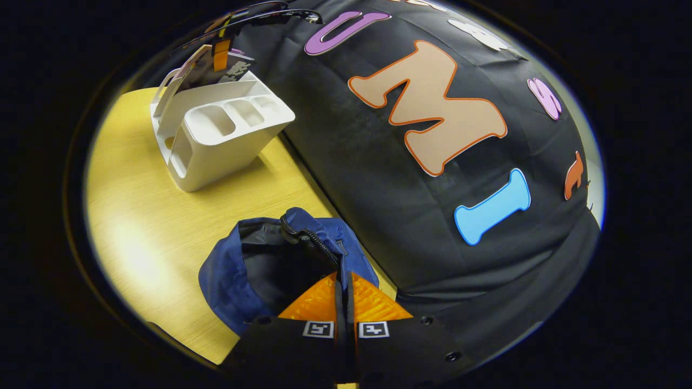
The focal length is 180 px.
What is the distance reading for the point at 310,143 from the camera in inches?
20.61

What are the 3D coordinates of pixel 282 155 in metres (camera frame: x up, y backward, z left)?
(0.171, -0.554, 0.221)

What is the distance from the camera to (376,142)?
441mm

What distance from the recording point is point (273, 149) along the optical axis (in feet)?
1.749

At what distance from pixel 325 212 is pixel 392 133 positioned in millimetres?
350

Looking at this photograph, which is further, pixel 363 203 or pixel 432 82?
pixel 363 203

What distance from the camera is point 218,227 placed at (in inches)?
10.01

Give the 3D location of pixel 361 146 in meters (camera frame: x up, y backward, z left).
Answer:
(0.167, -0.462, -0.041)

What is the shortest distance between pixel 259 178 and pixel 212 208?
18.0 centimetres

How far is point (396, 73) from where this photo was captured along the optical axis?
30.9 cm

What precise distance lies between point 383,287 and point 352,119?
663mm

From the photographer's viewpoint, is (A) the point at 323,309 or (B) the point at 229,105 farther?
(B) the point at 229,105

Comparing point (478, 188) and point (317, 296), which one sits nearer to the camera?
point (317, 296)

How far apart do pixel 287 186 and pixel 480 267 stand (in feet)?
2.474

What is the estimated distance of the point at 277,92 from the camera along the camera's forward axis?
466 mm

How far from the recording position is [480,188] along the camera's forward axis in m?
0.384

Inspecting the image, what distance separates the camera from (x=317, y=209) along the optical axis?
548mm
